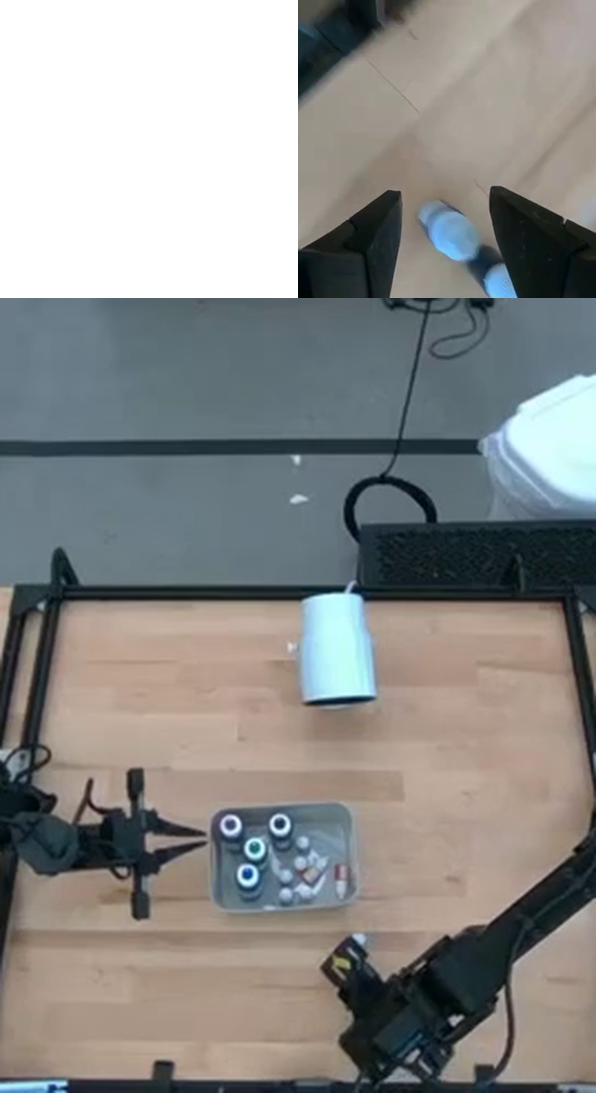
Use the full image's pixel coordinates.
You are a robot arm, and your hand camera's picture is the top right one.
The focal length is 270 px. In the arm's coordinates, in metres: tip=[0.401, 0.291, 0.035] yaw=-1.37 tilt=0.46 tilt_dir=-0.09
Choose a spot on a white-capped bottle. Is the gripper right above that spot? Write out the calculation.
White-capped bottle: at (449, 230)
Where the gripper would land: (433, 190)
Offset right in the picture ≈ 0.000 m
Offset up in the picture ≈ -0.013 m
Picture right, in the arm's axes = (cos(yaw), sin(yaw)) = (cos(-1.37), sin(-1.37)) = (0.199, -0.980)
Picture up, in the arm's axes = (-sin(yaw), cos(yaw)) = (0.980, 0.199)
Move = offset right × picture right + offset up × picture up = 0.000 × (0.199, -0.980) + (-0.013) × (0.980, 0.199) = (-0.013, -0.003) m
Target = tip + move = (0.401, 0.291) + (-0.013, -0.003) = (0.388, 0.288) m
Length of the move = √((-0.013)² + (-0.003)²) = 0.013 m
Lined up (within 0.02 m)? 0.013 < 0.02, so yes
